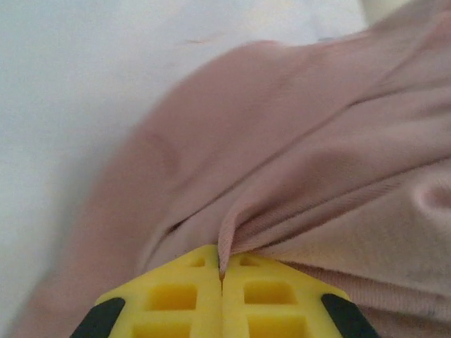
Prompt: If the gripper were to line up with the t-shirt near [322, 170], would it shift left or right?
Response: right

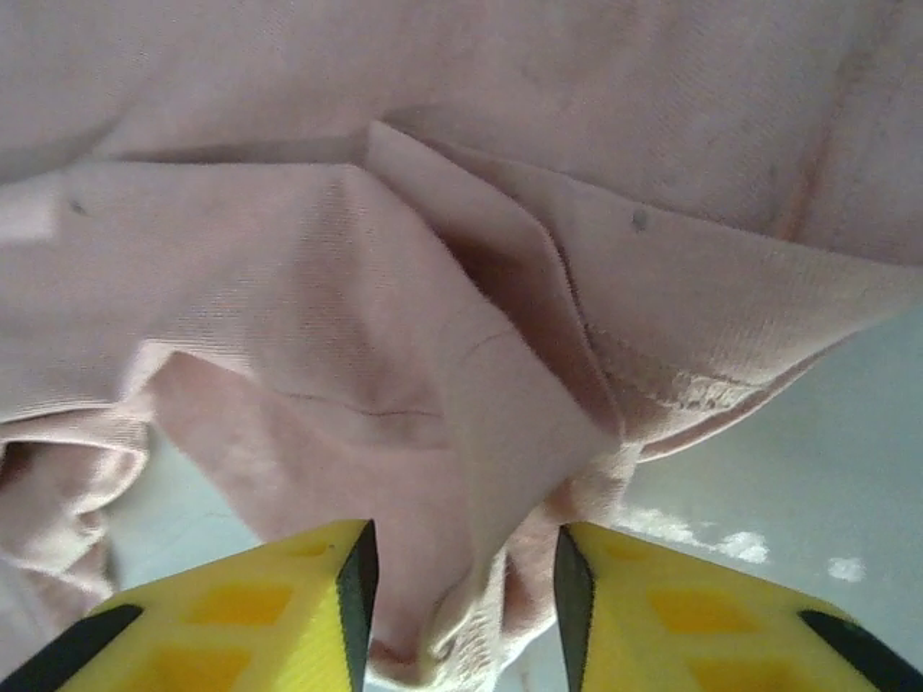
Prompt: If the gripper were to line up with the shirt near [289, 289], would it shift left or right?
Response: left

